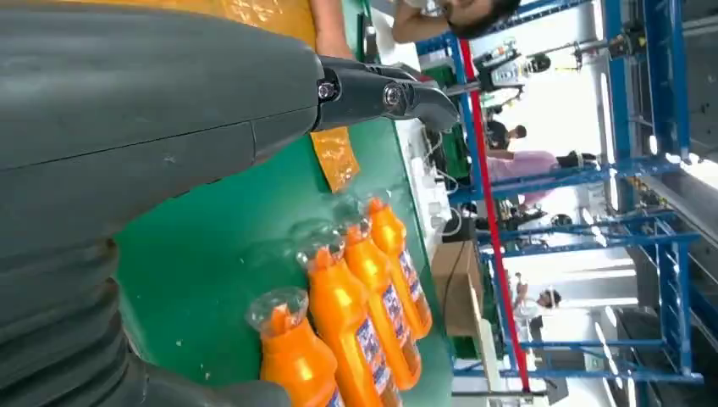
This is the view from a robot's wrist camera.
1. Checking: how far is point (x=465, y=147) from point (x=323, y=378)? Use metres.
1.978 m
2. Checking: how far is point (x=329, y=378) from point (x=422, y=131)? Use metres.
0.798 m
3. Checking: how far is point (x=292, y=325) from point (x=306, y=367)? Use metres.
0.041 m
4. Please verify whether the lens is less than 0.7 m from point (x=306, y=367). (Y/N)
Y
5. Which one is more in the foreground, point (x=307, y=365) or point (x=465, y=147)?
Point (x=307, y=365)
